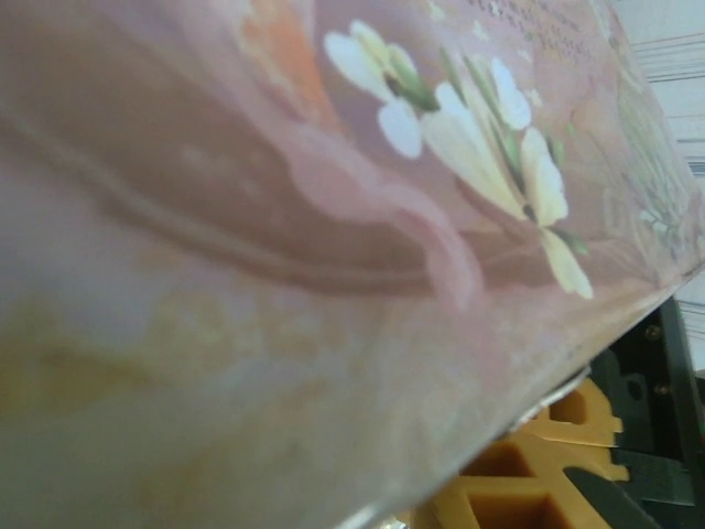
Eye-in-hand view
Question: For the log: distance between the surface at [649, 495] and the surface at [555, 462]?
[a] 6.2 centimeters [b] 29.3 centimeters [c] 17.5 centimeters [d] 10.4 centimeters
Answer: a

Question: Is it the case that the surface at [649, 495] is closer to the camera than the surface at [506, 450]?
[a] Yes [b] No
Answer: b

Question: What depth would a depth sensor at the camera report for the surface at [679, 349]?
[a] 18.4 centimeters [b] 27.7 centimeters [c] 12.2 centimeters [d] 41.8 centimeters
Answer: c

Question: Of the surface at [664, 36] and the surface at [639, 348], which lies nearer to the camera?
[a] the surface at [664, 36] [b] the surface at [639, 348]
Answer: b

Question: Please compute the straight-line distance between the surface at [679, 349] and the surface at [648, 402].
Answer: 1.9 centimeters

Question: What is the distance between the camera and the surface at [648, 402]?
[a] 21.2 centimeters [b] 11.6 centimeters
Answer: b

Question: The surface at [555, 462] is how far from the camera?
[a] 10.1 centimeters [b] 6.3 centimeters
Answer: b

